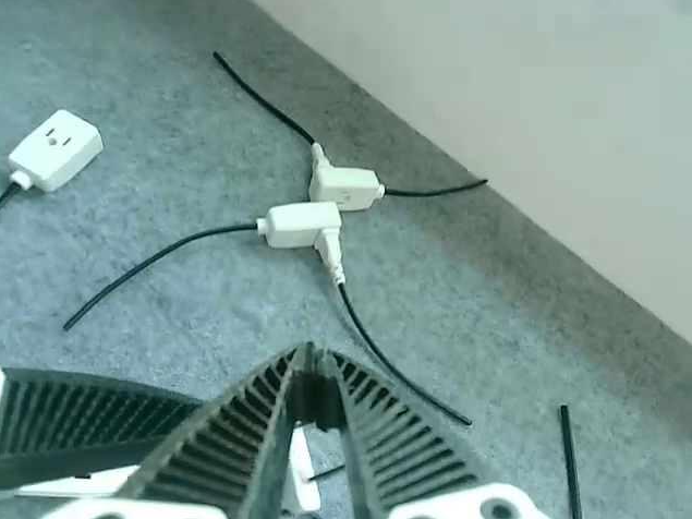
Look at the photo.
What is the depth value of the point at column 83, row 113? Answer in cm. Digits only.
34.7

the depth at the point at column 291, row 485? Answer in cm. Digits only.
26.0

For this image, is the camera closer to the point at column 26, row 288 or not, when compared with the point at column 396, row 431? Answer yes or no.
No.

Depth to the point at column 354, row 288, please. Answer in cm. Digits only.
34.9

does the point at column 296, row 505 exceed 10 cm in distance from the camera
Answer yes or no.
Yes.

Distance of the point at column 229, row 355 from the lens? Answer in cm. Digits only.
29.1

How far apart, point to point, are the point at column 354, row 288 and the point at column 296, row 505? Answer in cm. Digits only.
14.5

